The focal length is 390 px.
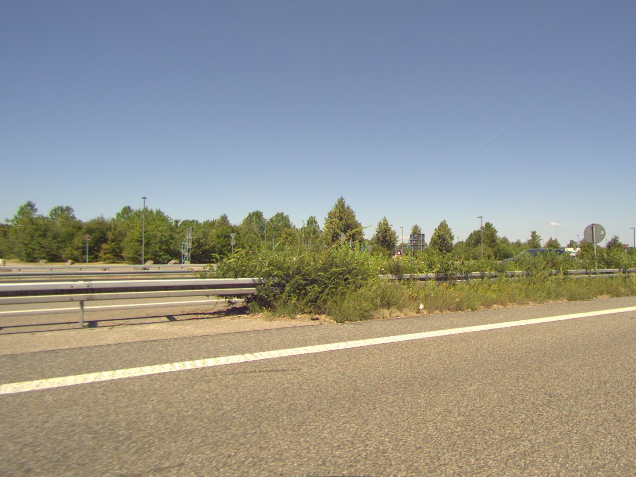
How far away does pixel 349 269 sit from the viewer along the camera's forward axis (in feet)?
28.0

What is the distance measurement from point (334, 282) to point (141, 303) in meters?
4.92

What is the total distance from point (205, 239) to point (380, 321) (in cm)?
3892

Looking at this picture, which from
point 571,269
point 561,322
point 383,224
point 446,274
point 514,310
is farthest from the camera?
point 383,224

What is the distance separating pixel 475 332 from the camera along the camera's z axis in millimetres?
6388

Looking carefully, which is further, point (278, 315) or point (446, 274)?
point (446, 274)

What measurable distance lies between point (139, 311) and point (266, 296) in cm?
255

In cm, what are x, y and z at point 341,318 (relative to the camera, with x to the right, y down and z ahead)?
(45, 145, 736)

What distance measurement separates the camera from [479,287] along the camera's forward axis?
978 cm

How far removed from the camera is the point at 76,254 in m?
42.2

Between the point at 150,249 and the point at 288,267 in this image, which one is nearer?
the point at 288,267

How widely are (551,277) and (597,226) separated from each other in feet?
15.2

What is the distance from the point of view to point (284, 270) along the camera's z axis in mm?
8146

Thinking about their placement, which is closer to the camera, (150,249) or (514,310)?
(514,310)

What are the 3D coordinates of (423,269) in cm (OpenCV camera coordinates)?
(260, 72, 945)

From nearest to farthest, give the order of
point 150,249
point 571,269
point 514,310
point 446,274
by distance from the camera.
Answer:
1. point 514,310
2. point 446,274
3. point 571,269
4. point 150,249

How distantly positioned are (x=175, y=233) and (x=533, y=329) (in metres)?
42.5

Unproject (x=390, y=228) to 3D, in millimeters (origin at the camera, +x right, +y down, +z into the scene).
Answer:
(10891, -1394, 57662)

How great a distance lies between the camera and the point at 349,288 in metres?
8.25

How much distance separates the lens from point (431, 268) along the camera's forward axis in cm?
1027

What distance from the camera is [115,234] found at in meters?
44.5

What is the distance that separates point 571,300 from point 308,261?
7253 millimetres

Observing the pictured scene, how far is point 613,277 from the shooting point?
43.6 feet
